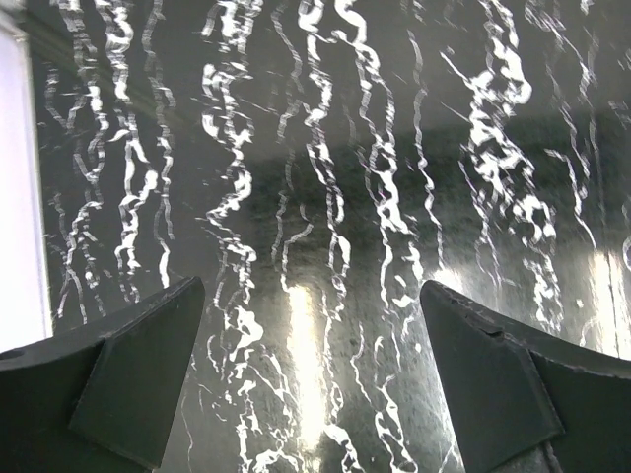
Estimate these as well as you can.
Quick check: how far is the surface at (606,148) from the surface at (252,129)?
(A) 55.9 cm
(B) 148.9 cm
(C) 34.3 cm
(D) 91.3 cm
Answer: C
At what distance from the camera does the surface at (252,129) appear?
(A) 40.5 cm
(B) 28.0 cm
Answer: A
Let me check the distance from the surface at (337,183) to the surface at (514,90).
(A) 36.4 cm
(B) 19.1 cm
Answer: B
Depth estimate for the surface at (239,101), please.
(A) 9.7 cm
(B) 40.7 cm
(C) 19.9 cm
Answer: B
Give the depth of the surface at (514,90) relative to the camera.
(A) 22.7 cm
(B) 36.6 cm
(C) 59.1 cm
Answer: B
